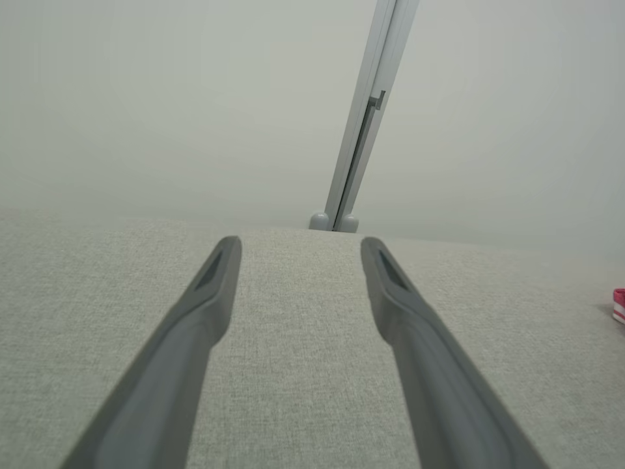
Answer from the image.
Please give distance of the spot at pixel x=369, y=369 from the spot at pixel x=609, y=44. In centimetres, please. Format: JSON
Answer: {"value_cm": 79.6}
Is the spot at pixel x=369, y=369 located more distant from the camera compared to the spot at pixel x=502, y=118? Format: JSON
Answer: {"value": false}
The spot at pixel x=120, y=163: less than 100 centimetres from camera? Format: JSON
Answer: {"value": true}
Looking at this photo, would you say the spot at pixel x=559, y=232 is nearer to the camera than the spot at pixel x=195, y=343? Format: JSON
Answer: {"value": false}
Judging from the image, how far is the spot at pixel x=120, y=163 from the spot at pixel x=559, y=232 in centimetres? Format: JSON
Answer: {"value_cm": 103.8}
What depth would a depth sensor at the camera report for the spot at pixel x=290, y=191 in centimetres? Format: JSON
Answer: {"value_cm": 66.4}
